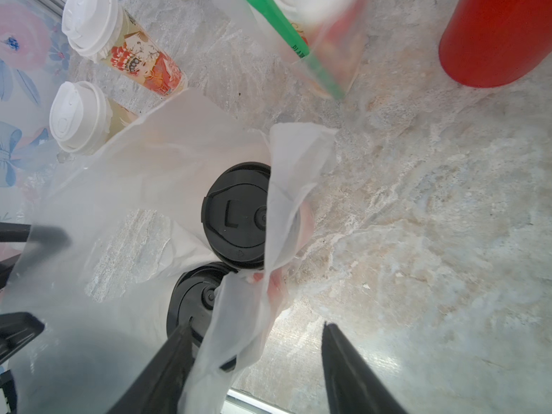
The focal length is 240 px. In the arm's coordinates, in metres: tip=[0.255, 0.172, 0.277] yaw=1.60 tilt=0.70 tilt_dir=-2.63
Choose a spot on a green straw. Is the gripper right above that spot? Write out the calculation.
Green straw: at (263, 6)
Going straight down, the gripper lands at: (331, 266)
Offset right in the picture ≈ -0.020 m
Offset up in the picture ≈ 0.192 m
Picture right, in the arm's axes = (cos(yaw), sin(yaw)) = (cos(1.60), sin(1.60)) = (-0.029, 1.000)
Picture up, in the arm's axes = (-sin(yaw), cos(yaw)) = (-1.000, -0.029)
Move = offset right × picture right + offset up × picture up = -0.020 × (-0.029, 1.000) + 0.192 × (-1.000, -0.029) = (-0.191, -0.026) m
Target = tip + move = (0.255, 0.172) + (-0.191, -0.026) = (0.064, 0.146) m
Length of the move = √((-0.191)² + (-0.026)²) = 0.193 m
Lined up (within 0.02 m)? 0.193 ≥ 0.02, so no
